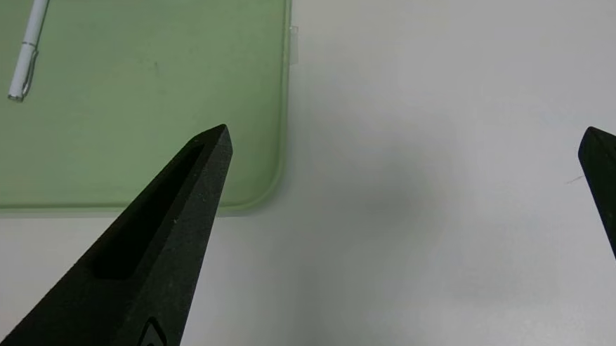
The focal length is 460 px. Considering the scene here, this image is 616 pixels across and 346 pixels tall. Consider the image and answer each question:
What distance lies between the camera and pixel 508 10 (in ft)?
1.014

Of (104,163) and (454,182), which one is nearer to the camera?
(454,182)

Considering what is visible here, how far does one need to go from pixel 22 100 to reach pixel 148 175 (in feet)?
0.435

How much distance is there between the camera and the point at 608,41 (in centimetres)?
28.7

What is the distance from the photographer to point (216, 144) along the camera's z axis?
4.40 inches

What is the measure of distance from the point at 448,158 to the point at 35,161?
314mm

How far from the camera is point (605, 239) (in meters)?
0.266

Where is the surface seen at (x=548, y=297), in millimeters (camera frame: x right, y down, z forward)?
(149, 78, 269)

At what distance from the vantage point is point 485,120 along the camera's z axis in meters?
0.299

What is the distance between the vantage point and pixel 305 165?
0.325m

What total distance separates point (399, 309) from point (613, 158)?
8.51 inches

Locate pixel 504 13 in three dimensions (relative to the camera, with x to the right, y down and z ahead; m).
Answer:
(0.141, -0.115, 0.310)

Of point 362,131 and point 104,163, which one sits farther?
point 104,163

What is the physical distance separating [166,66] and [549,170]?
0.292 meters

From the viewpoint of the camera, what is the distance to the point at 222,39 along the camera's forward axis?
360 mm

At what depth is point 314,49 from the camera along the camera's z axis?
34.1cm

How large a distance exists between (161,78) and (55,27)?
11.2cm

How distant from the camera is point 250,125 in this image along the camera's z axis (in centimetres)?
34.0

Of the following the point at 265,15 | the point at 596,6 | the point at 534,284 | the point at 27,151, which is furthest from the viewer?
the point at 27,151

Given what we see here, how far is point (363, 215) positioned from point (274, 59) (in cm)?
13.6

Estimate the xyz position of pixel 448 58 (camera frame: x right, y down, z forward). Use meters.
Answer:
(0.100, -0.082, 0.314)

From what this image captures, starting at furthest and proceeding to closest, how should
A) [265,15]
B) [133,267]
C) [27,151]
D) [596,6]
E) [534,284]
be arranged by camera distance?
[27,151] > [265,15] > [596,6] > [534,284] > [133,267]

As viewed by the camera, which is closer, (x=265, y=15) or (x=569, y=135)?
(x=569, y=135)
